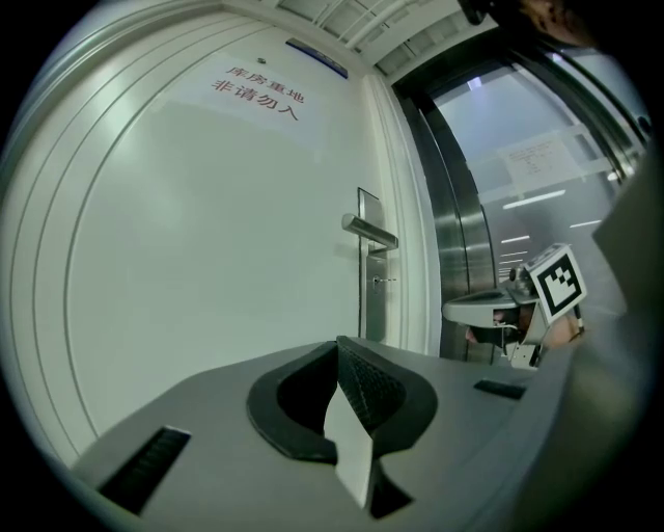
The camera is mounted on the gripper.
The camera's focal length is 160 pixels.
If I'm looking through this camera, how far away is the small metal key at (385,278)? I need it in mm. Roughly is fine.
321
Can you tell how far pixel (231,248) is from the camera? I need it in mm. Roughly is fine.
166
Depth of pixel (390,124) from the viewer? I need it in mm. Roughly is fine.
441
